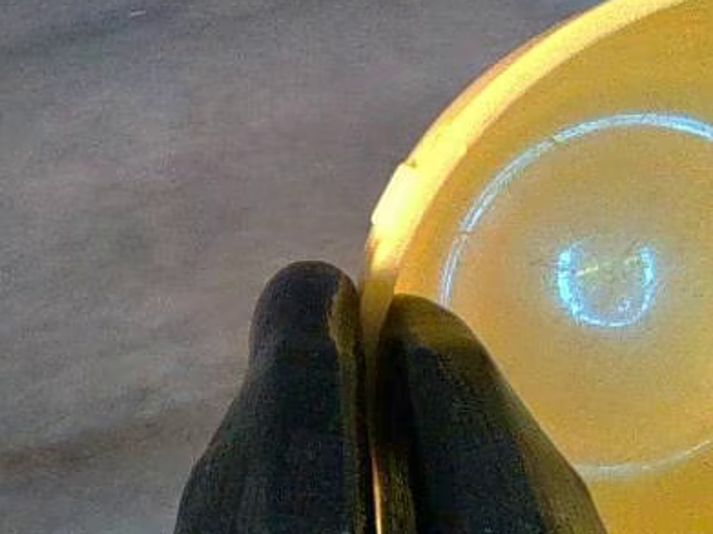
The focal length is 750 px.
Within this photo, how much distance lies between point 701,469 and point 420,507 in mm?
106

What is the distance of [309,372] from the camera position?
7.0 centimetres

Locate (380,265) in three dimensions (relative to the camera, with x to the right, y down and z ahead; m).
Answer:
(0.003, 0.000, 0.089)

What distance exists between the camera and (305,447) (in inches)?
2.48

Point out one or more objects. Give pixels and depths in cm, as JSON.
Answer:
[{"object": "yellow bowl", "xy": [633, 361], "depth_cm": 14.3}]

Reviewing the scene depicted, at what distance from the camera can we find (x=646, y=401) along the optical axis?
0.145 metres

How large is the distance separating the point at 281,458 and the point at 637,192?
3.83 inches

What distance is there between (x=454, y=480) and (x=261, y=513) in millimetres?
17

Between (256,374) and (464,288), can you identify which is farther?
(464,288)

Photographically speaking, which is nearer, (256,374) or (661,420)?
(256,374)

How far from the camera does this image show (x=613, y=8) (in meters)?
0.085

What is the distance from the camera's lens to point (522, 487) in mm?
63

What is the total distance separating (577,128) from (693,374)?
5.5 centimetres

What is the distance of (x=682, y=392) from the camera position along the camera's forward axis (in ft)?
0.479

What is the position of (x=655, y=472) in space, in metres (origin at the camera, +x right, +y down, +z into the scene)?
(0.058, 0.040, 0.148)

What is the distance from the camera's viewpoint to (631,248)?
137 millimetres

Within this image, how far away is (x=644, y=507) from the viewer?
0.147 m
